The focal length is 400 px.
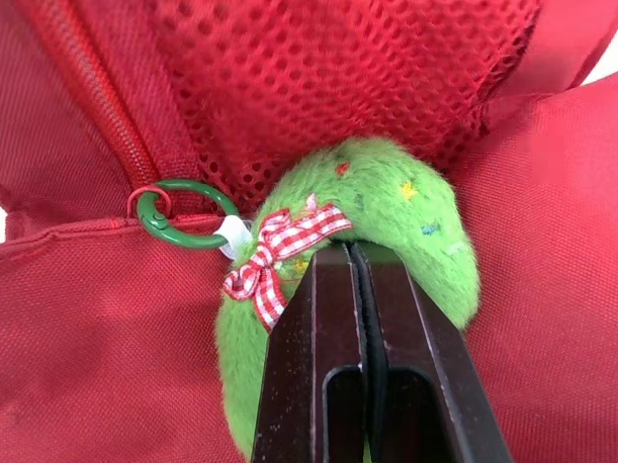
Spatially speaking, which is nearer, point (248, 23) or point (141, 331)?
point (248, 23)

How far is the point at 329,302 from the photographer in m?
0.067

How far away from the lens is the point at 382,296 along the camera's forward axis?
70mm

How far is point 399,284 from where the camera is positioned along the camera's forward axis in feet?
0.241

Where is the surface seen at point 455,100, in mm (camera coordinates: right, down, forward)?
(38, -34, 101)

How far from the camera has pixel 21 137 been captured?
0.087m

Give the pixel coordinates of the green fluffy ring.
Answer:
(412, 218)

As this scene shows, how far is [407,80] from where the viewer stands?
95 millimetres

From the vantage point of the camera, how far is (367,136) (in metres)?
0.101

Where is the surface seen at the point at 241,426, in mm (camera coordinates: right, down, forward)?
(-15, 42, 85)

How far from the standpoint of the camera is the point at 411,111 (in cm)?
10.1

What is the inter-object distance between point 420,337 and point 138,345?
7.0 centimetres

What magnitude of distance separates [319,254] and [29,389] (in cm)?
7.4

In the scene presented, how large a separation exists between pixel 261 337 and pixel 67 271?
0.049 meters

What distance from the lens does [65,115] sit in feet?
0.280

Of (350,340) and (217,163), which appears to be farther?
(217,163)

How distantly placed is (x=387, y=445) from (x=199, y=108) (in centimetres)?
7.5

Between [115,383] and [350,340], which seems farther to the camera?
[115,383]
